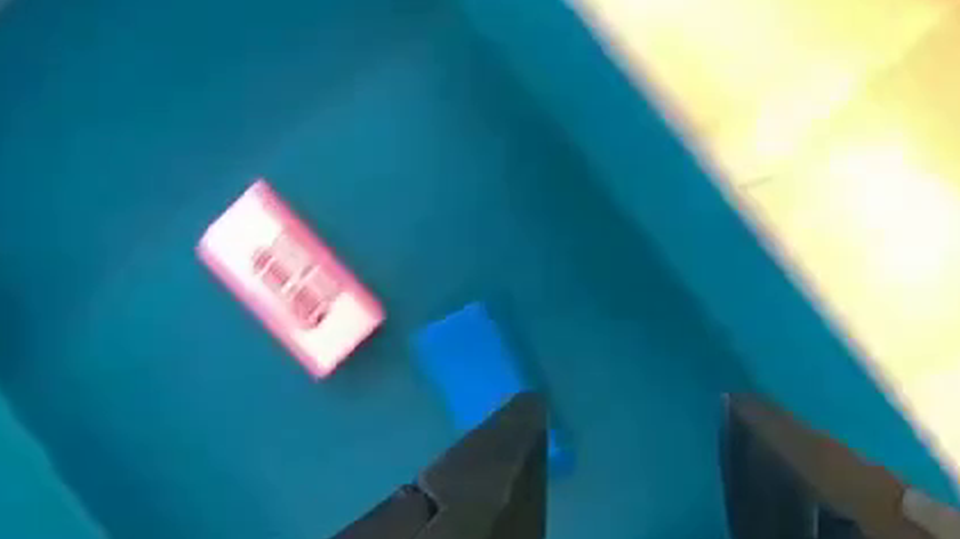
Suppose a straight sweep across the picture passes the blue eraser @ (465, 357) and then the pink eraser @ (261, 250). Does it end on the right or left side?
left
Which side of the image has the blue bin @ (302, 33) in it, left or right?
left
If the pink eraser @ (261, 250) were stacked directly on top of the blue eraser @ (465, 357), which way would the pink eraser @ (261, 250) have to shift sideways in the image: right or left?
right
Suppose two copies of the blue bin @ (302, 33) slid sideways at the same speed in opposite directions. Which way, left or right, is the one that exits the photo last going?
right
